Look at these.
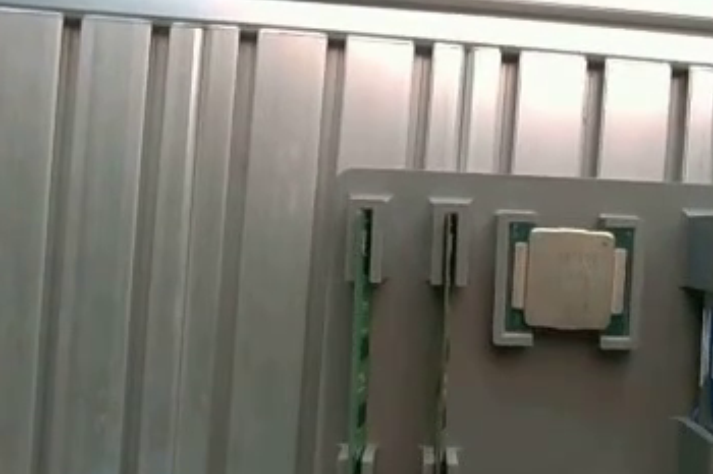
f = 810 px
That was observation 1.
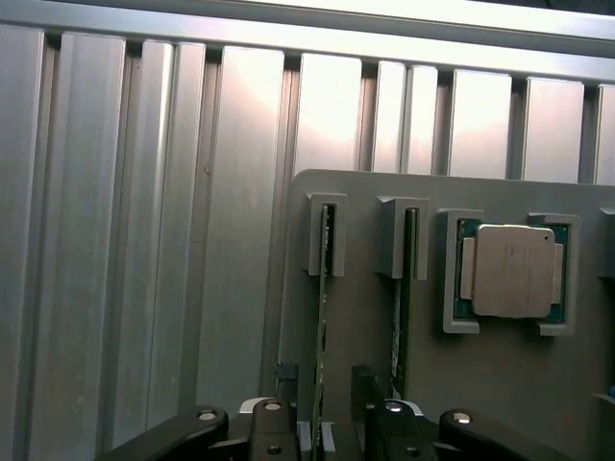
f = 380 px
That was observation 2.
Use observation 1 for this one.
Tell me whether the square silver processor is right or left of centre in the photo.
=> right
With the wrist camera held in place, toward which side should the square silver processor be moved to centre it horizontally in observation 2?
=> left
